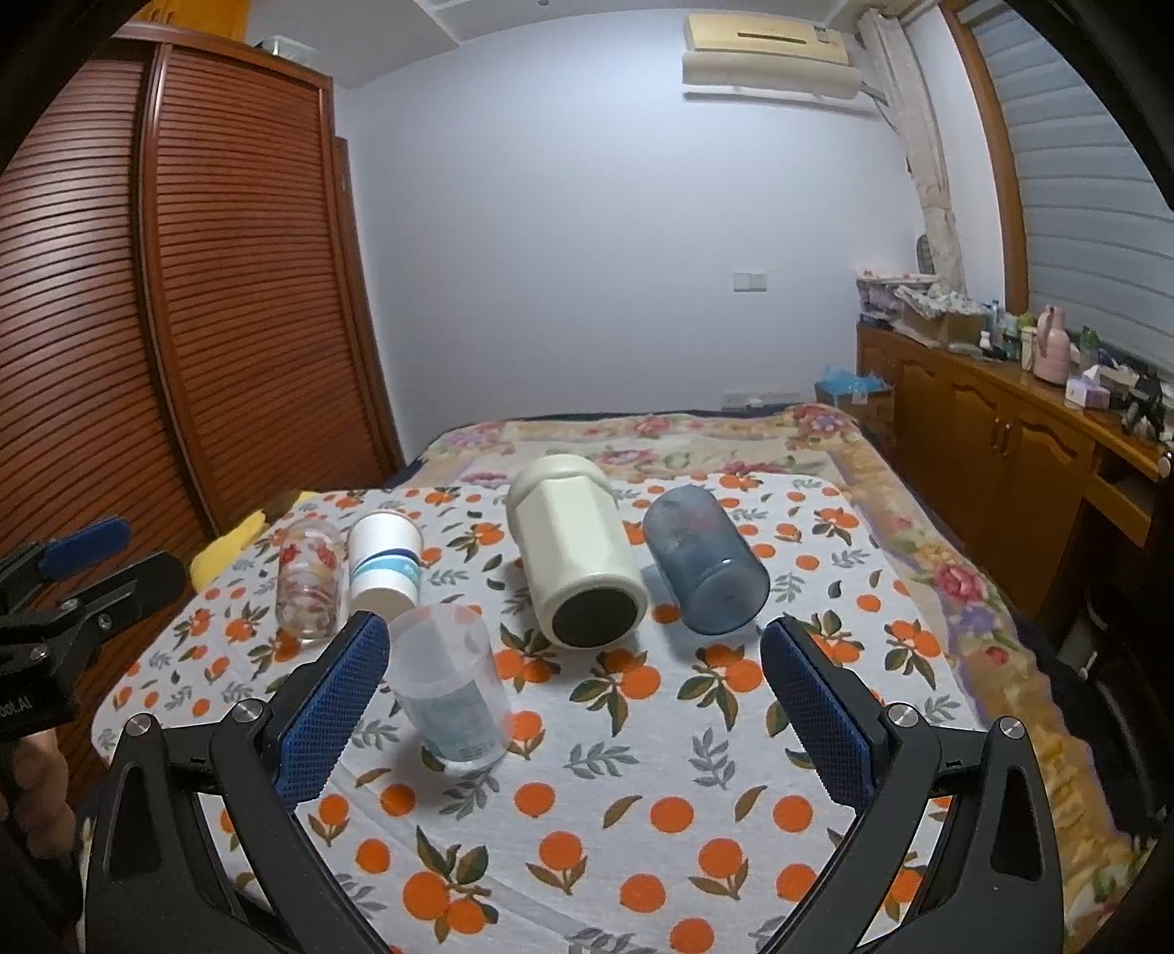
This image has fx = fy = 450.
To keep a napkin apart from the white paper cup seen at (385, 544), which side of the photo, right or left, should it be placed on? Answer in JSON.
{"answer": "right"}
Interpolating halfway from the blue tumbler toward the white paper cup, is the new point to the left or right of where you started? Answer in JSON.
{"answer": "left"}
